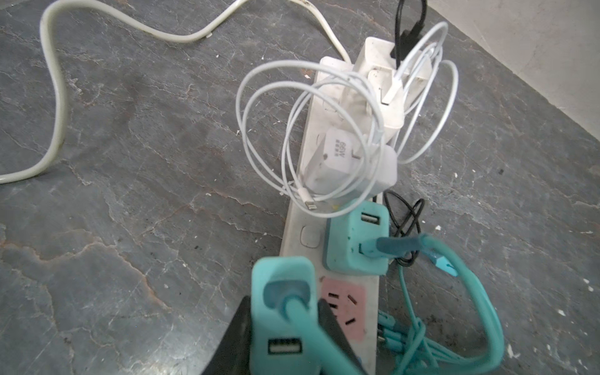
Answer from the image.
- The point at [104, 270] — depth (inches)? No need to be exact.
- about 7 inches
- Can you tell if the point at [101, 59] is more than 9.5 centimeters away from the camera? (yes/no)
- yes
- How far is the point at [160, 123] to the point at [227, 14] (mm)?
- about 164 millimeters
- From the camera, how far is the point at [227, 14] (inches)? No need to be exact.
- about 11 inches
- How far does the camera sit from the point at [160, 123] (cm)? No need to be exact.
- about 21 centimeters
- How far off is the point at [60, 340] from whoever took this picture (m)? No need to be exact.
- about 0.15 meters
